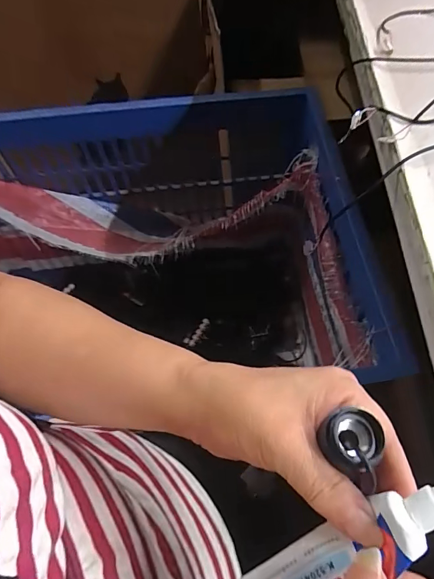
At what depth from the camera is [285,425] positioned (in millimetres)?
174

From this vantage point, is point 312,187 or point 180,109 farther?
point 180,109

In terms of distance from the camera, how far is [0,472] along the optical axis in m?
0.189

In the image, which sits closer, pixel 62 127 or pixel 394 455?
pixel 394 455

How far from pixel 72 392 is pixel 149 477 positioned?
0.388 feet

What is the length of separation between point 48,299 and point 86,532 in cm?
15.6

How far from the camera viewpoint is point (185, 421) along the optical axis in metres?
0.207

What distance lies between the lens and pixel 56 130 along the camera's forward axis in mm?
876

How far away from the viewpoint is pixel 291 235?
1097 millimetres

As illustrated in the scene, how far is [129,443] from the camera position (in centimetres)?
35.2

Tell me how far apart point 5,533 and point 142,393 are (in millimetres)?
85

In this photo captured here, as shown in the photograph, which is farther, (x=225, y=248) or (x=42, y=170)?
(x=225, y=248)

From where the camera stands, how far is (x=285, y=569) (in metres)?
0.170

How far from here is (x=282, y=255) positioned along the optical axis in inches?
44.60

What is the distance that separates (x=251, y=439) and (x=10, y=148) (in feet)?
2.975

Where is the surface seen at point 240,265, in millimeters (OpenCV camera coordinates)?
(72, -64, 1169)

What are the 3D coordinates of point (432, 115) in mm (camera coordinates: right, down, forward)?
(194, -153, 364)

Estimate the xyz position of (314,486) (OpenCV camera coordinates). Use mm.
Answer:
(43, 85, 164)

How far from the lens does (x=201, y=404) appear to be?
199 mm

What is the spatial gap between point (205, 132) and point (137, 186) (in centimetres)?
20.6

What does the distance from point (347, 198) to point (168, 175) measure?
428 millimetres

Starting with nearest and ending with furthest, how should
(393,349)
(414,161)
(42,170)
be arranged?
1. (414,161)
2. (393,349)
3. (42,170)

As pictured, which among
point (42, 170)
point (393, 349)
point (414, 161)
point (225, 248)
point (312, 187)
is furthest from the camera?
point (225, 248)
